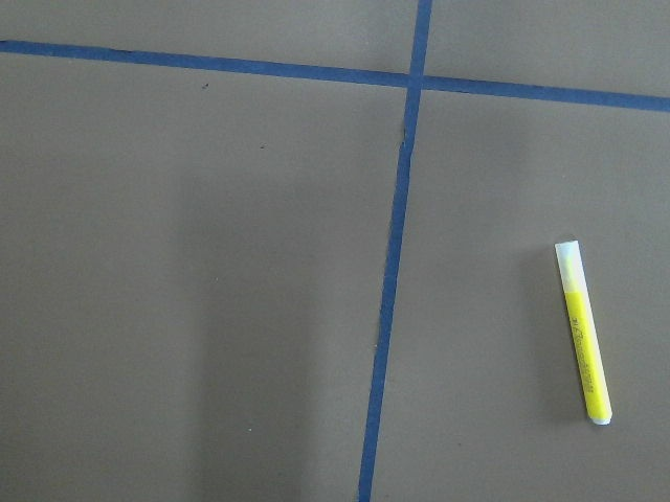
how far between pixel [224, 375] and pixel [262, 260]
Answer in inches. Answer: 3.7 in
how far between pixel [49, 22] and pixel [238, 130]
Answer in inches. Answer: 6.9 in
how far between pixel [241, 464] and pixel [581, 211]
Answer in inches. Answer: 12.6 in
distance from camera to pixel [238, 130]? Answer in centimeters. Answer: 37.2 cm
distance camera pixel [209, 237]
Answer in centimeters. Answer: 37.5 cm
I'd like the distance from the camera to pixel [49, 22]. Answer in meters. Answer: 0.382 m
